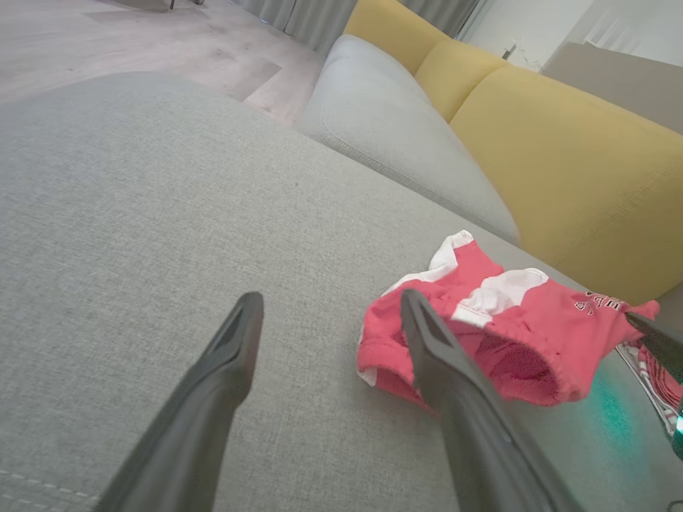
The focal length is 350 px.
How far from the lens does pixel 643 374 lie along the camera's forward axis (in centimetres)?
40.7

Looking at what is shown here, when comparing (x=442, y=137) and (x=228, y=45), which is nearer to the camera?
(x=442, y=137)

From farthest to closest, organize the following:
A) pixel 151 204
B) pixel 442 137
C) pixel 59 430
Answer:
pixel 442 137
pixel 151 204
pixel 59 430

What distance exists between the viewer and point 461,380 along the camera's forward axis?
0.074 m

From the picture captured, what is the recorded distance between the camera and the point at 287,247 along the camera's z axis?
0.875 ft

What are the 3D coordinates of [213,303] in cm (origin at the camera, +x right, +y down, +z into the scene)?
(-7.6, 2.8, 20.4)

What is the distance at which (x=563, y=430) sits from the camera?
28.3cm

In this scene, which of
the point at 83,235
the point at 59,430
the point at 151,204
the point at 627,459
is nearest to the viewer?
the point at 59,430

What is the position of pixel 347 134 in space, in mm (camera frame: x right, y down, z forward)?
(11, -235, 673)

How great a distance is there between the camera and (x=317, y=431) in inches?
7.44

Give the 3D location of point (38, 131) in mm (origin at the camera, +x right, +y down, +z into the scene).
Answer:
(-225, -93, 241)

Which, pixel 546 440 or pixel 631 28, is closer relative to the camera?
pixel 546 440

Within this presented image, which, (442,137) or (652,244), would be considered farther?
(442,137)

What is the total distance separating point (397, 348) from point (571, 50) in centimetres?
191.4

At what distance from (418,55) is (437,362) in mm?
2650

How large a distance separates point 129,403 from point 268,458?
7.0 cm

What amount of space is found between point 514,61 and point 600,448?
215.4 centimetres

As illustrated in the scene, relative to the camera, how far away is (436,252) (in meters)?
0.374

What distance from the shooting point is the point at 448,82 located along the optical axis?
1.776 meters

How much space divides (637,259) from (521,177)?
338 mm

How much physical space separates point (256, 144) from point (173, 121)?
8.3 centimetres

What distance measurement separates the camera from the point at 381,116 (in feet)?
2.748

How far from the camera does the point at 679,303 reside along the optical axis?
2.519 feet
